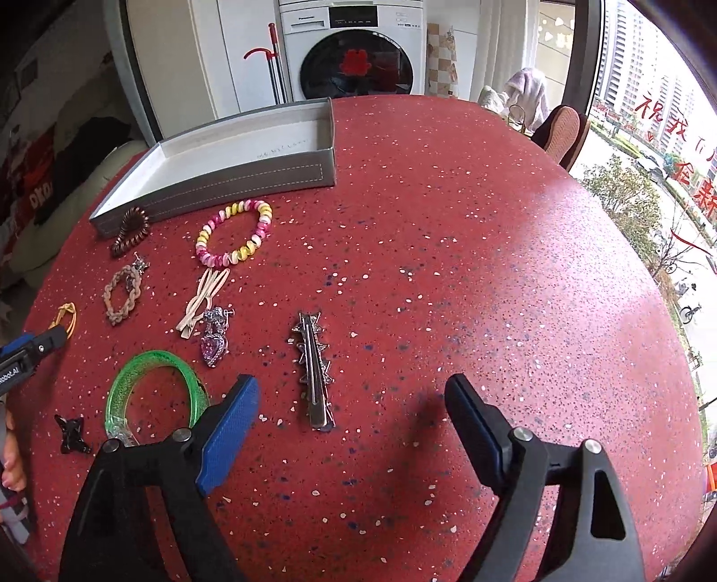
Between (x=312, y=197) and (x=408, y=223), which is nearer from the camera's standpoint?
(x=408, y=223)

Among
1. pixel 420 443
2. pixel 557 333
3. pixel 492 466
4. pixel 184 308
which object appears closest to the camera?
pixel 492 466

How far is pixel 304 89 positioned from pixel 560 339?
1305 mm

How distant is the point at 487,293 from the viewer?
0.155m

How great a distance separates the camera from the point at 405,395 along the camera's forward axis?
0.125m

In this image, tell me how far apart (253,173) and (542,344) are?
24.8 centimetres

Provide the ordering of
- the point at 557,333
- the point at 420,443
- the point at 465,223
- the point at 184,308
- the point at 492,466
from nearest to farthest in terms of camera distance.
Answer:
the point at 492,466 → the point at 420,443 → the point at 557,333 → the point at 184,308 → the point at 465,223

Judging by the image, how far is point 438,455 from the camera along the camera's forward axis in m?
0.108

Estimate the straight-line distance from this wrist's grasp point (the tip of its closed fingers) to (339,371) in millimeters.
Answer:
9

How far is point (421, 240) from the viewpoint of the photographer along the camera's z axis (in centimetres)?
18.2

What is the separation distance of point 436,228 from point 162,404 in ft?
0.703

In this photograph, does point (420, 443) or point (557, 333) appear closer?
point (420, 443)

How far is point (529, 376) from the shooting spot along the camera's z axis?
0.406 ft

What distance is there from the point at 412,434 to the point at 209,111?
45.33 inches

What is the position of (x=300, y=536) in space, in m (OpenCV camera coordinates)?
(-0.022, 0.102, 0.089)

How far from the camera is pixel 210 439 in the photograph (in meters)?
0.069

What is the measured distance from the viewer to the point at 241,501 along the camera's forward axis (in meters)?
0.098

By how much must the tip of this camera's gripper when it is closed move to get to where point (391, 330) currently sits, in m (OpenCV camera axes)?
(0.020, -0.023, 0.016)

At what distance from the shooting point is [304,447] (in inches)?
4.48

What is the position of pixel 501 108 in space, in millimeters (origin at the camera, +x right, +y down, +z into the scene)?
(451, -591, 573)

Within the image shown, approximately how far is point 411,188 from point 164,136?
1151 mm

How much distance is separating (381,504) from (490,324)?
111mm

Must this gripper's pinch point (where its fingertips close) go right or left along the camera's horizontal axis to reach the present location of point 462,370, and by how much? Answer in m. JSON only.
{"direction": "right", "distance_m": 0.056}

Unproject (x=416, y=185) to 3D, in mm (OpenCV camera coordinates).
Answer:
(57, -106, 222)

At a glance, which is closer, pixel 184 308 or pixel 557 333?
pixel 557 333

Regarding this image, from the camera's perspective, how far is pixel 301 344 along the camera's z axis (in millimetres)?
140

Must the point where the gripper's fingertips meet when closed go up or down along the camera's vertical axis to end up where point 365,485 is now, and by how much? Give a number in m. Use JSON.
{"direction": "down", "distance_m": 0.042}
